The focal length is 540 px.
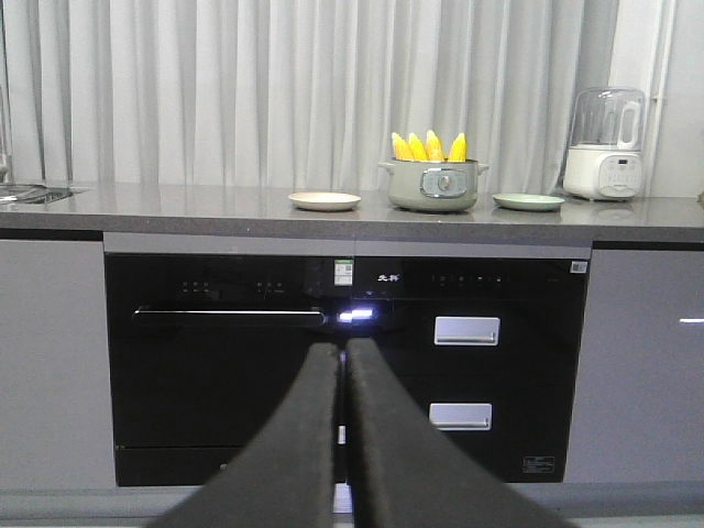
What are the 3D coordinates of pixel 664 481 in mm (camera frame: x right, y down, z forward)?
(896, 666, 1513)

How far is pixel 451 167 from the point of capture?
1.376 metres

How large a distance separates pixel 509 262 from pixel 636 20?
3.669 feet

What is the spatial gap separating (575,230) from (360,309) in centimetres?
55.8

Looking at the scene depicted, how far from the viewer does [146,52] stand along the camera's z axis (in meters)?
1.780

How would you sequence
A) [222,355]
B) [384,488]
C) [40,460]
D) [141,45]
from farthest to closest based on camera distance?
[141,45]
[40,460]
[222,355]
[384,488]

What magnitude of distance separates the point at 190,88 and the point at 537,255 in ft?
3.995

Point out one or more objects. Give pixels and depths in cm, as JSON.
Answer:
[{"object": "green plate", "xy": [527, 201], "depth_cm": 149.7}, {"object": "grey-green pot", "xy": [433, 185], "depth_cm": 137.7}, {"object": "cream plate", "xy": [323, 201], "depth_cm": 139.1}, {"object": "grey countertop", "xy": [352, 216], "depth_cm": 129.5}]

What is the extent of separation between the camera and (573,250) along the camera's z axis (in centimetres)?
134.7

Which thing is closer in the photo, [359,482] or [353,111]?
[359,482]

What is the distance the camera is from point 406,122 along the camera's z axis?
188.7cm

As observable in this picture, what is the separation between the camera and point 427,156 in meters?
1.545

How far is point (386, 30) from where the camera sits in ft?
5.850

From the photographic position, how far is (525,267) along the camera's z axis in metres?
1.352

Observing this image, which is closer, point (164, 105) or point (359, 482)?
point (359, 482)

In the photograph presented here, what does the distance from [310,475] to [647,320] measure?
5.089 ft

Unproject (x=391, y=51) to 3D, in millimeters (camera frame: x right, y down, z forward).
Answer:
(164, -621, 1787)

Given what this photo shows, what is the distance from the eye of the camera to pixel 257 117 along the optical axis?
185.5 centimetres
